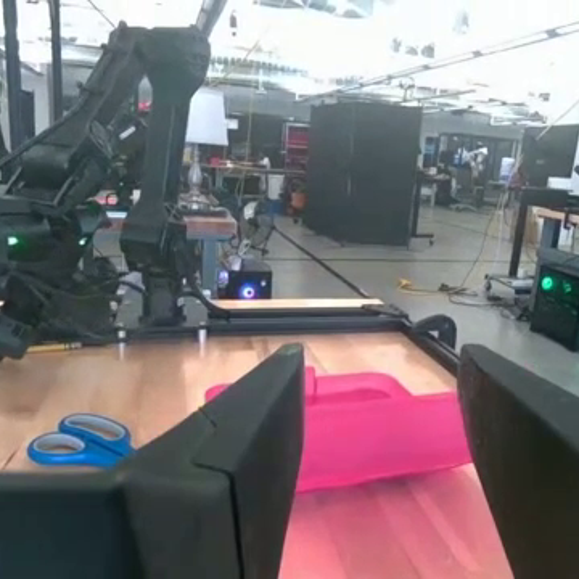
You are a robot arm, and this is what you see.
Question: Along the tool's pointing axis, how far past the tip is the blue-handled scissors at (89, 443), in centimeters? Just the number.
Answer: 26.6

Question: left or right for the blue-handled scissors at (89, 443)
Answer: left

